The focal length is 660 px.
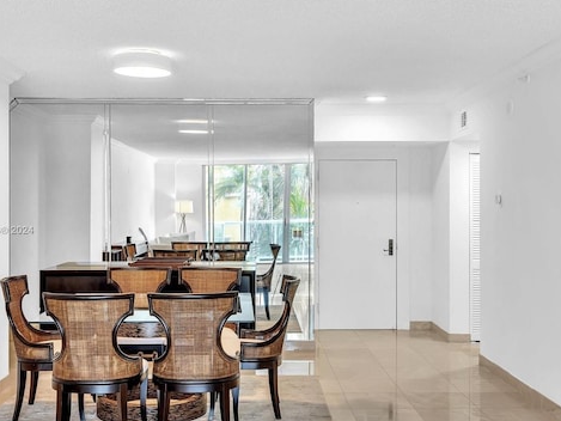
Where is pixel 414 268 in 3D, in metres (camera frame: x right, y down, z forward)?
(1.58, 0.69, 7.82)

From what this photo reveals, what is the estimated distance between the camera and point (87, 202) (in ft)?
20.7

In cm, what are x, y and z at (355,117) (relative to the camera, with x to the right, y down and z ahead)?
(80, -98, 705)

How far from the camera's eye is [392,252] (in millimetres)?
7866

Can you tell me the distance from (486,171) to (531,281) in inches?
55.2

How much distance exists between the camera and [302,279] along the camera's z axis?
660cm

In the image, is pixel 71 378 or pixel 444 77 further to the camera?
pixel 444 77

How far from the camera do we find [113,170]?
6303 millimetres

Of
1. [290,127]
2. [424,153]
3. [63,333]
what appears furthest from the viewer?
[424,153]

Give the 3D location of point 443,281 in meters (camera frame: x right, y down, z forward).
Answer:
(1.80, 0.79, 7.33)

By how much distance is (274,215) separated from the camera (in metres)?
6.55

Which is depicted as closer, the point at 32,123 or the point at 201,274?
the point at 201,274

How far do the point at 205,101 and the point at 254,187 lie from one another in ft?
3.16

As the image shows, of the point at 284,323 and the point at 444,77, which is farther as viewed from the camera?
the point at 444,77

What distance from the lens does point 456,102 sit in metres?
6.67

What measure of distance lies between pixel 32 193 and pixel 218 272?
8.22 ft

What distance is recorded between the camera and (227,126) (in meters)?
6.48

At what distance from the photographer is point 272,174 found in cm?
658

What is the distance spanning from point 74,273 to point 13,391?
1135 millimetres

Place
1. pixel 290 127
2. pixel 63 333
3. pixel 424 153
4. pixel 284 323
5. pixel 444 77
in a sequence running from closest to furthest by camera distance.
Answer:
1. pixel 63 333
2. pixel 284 323
3. pixel 444 77
4. pixel 290 127
5. pixel 424 153

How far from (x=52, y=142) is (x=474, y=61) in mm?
3933

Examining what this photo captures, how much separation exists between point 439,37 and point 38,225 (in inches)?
164

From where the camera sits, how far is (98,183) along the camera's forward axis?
20.6 feet
